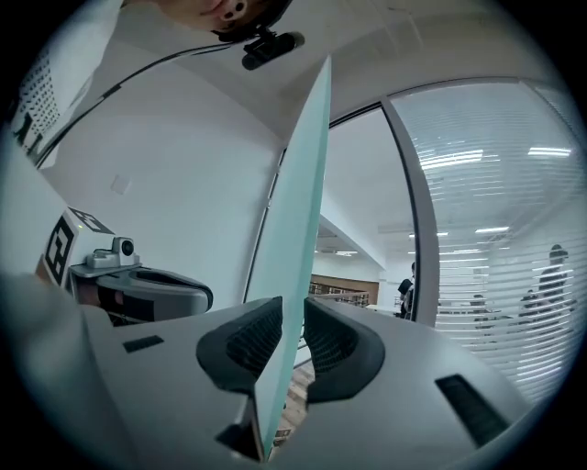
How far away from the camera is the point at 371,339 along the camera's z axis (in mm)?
53

